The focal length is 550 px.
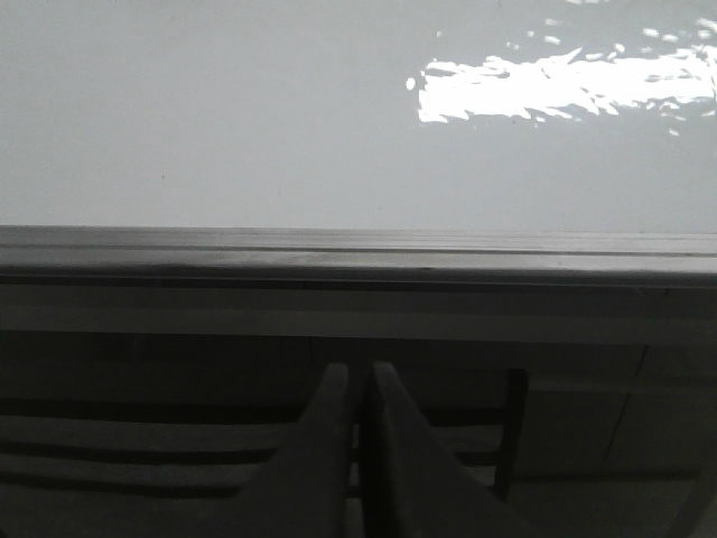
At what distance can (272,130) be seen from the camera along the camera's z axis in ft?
0.810

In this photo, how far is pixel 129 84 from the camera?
0.844ft

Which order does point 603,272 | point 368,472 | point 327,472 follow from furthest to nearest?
point 603,272 → point 368,472 → point 327,472

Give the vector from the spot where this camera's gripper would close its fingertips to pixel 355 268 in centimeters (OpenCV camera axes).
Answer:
(-0.1, -2.4, 10.6)

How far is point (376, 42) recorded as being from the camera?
254mm

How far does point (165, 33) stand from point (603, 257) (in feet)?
0.723

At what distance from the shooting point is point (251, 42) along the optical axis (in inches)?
10.20

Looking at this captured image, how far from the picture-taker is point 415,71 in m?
0.250

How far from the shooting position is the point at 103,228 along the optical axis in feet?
0.776

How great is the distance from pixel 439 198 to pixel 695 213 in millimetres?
102

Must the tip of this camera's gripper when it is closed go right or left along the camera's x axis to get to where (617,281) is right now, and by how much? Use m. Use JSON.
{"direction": "right", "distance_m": 0.103}

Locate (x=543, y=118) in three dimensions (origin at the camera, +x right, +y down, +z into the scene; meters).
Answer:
(0.080, -0.056, 0.240)

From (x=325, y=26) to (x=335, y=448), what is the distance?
0.727ft

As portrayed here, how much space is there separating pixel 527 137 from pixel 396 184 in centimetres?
6.0

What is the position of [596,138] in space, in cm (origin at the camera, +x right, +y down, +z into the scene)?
(10.1, -4.6, 23.6)

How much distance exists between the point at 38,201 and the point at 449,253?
0.591 ft

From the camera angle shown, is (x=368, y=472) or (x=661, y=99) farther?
(x=661, y=99)

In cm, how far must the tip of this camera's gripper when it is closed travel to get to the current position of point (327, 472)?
4.2

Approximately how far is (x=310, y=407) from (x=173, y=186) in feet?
0.577

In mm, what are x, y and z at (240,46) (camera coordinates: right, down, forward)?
(-55, -93, 259)

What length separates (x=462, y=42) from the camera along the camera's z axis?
252 millimetres

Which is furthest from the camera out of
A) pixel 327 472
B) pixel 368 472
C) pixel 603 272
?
pixel 603 272

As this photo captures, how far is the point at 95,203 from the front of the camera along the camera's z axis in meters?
0.243

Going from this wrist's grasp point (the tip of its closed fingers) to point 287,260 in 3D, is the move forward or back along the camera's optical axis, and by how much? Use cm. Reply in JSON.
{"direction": "forward", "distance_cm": 10.9}

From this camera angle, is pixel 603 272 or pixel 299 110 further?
pixel 299 110

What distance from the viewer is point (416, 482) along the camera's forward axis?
0.238 feet

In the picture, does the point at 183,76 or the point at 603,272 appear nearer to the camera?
the point at 603,272
